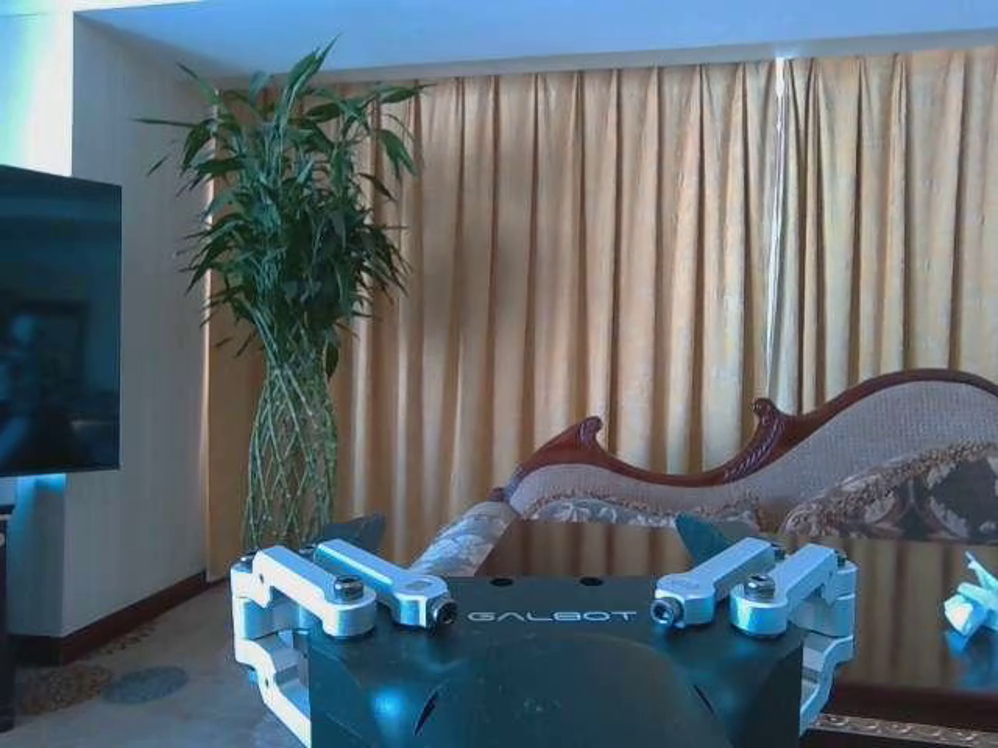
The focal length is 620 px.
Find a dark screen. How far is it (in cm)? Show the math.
Location: (55, 320)
Opposite edges: (60, 176), (60, 472)
Size in the image = 472 - 176 = 296 px
Physical size ~ 92.3 cm
Depth = focal length * physical size / size in the image = 620 * 92.3 / 296 = 193.3 cm
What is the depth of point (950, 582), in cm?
67.9
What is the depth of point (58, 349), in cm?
188.9
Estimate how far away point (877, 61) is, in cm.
246.2
